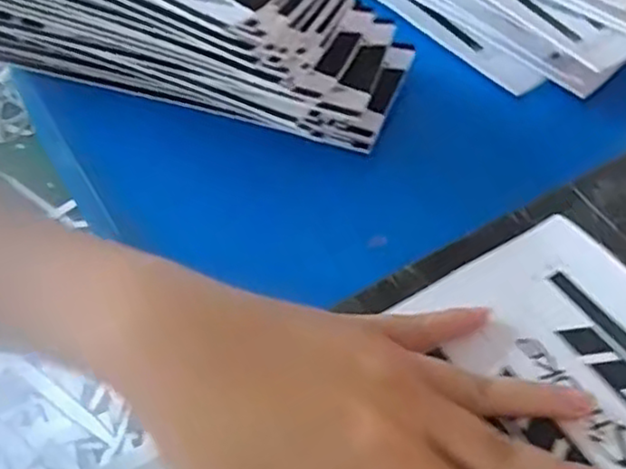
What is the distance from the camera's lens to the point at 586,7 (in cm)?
40.0

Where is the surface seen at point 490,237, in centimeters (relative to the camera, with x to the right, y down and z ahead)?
(8.6, 0.2, 32.7)

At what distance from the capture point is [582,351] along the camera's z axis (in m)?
0.291

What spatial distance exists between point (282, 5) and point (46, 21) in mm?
147

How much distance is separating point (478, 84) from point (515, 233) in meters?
0.142

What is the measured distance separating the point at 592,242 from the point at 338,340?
0.154 metres

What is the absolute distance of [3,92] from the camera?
2066mm

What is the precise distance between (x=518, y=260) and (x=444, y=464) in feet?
0.401

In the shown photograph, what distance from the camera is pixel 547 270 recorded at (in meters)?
0.317

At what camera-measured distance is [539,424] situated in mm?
268

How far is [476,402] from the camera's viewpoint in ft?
0.847

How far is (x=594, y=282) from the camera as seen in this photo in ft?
1.029

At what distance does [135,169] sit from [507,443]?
0.358 metres

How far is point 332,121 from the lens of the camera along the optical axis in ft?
1.227

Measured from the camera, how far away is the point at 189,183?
0.501m

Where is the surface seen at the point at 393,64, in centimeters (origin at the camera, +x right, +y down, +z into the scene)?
(5.0, -10.3, 42.0)

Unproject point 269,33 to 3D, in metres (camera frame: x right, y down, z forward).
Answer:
(-0.019, -0.091, 0.318)
